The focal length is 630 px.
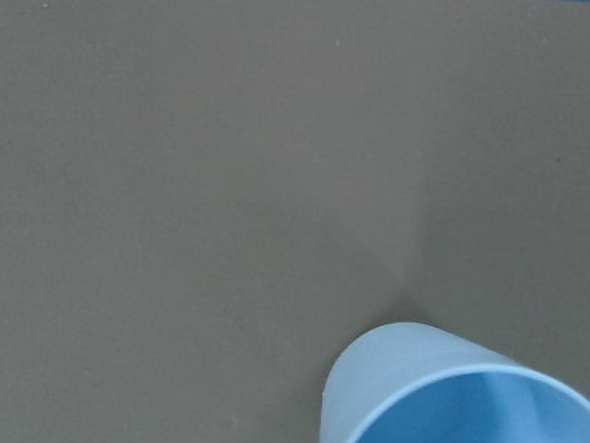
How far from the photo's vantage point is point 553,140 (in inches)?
8.86

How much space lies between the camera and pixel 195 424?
0.748 feet

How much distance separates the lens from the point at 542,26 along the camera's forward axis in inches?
8.70

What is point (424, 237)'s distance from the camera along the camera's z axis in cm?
22.6

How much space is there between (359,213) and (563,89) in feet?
0.284

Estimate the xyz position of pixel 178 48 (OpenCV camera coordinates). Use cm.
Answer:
(-4.0, -5.9, 21.5)

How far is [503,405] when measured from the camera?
209 mm

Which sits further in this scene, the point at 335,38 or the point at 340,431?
the point at 335,38

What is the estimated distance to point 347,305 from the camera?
0.744ft

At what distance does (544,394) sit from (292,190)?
10.2 centimetres

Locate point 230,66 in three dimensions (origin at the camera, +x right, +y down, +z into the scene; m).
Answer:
(-0.022, -0.053, 0.217)

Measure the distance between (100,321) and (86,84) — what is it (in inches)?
3.19

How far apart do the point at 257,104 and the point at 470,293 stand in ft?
0.334

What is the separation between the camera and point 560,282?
230mm

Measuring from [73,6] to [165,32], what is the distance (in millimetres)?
32

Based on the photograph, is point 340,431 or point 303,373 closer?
point 340,431

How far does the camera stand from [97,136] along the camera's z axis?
217mm

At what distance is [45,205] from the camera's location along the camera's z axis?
0.715ft

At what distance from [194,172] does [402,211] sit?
0.243 feet

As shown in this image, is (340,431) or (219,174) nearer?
(340,431)

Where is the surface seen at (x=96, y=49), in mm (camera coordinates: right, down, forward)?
(-67, -58, 214)
